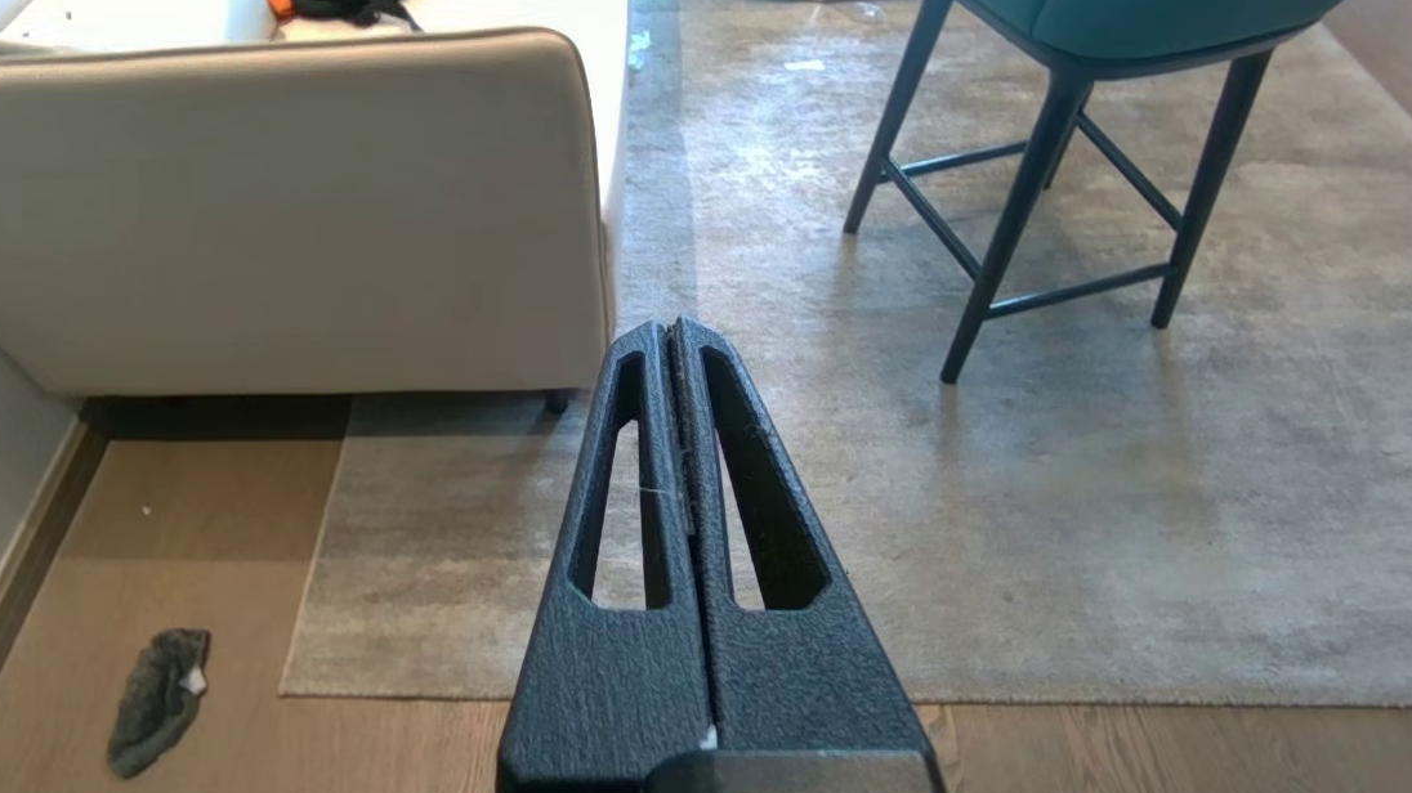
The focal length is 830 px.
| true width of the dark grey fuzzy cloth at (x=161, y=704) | 9.8cm. |
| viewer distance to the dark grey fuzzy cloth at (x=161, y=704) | 106.9cm. |
